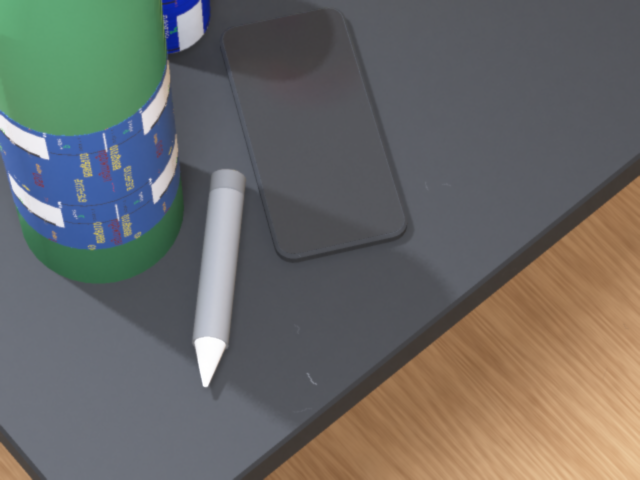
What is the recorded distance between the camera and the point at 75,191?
0.966 meters

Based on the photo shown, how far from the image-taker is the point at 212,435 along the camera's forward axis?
101.8 centimetres

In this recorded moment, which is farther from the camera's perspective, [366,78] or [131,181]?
[366,78]

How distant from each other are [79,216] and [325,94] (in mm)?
179

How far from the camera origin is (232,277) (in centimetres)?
104.3

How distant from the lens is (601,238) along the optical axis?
6.052ft

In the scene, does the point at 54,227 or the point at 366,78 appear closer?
the point at 54,227

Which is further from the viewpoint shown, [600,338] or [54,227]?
[600,338]

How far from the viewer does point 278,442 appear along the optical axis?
40.02 inches

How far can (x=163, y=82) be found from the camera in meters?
0.938

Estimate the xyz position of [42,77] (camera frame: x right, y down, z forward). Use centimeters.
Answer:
(-12.1, -7.1, 87.4)

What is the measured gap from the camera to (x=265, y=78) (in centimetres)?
110.5

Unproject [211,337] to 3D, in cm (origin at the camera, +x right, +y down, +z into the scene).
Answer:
(-5.5, 5.0, 102.3)

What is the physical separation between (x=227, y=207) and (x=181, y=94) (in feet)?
0.286

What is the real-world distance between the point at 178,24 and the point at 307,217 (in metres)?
0.130

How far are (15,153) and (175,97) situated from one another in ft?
0.562

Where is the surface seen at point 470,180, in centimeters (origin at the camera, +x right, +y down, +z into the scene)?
(8.2, -3.2, 108.7)

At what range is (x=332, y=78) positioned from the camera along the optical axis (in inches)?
43.53

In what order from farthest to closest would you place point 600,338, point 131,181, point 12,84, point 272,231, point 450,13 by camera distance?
point 600,338 > point 450,13 > point 272,231 > point 131,181 > point 12,84

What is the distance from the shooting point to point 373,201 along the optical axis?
1.071 meters

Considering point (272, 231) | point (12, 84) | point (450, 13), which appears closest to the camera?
point (12, 84)

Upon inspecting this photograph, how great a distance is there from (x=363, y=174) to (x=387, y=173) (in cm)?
1.3

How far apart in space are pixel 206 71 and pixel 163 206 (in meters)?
0.123
